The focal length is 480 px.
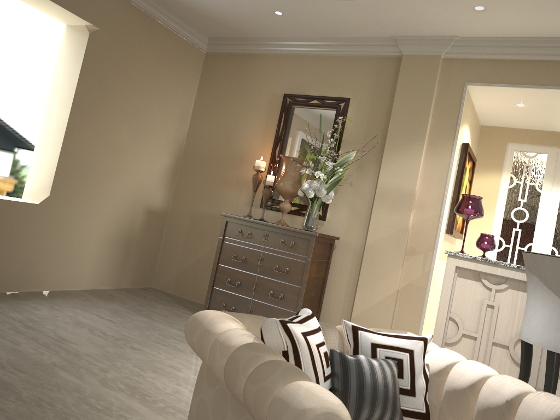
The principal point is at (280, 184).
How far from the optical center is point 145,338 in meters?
2.84

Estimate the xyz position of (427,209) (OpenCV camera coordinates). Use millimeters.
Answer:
(1050, 183, 3450)

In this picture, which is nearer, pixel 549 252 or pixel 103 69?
pixel 103 69

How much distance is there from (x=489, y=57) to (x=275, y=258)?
206 centimetres

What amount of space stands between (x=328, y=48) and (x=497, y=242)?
7.26 feet

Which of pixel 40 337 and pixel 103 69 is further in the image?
pixel 103 69

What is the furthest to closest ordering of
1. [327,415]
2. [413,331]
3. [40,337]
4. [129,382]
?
[413,331] > [40,337] > [129,382] > [327,415]

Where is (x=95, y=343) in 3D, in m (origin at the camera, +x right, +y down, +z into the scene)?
(-0.98, 0.85, 2.57)

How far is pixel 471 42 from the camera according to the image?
3.46 meters

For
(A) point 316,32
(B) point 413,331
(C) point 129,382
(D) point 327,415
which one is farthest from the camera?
(A) point 316,32

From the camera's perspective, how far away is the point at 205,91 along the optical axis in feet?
14.9

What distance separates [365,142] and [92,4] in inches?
88.4

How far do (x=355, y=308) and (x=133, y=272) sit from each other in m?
1.97

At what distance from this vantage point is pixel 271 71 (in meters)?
4.25

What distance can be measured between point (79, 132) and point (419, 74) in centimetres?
253

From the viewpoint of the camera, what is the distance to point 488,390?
4.24ft

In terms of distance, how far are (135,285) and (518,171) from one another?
3501 millimetres

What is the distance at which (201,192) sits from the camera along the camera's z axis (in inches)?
172

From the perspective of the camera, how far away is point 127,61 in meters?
3.83

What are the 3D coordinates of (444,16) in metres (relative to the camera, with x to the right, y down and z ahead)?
(1.09, -1.11, 3.20)

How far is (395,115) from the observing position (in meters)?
3.61

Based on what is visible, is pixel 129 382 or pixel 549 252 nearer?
pixel 129 382

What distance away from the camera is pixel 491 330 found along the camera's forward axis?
109 inches
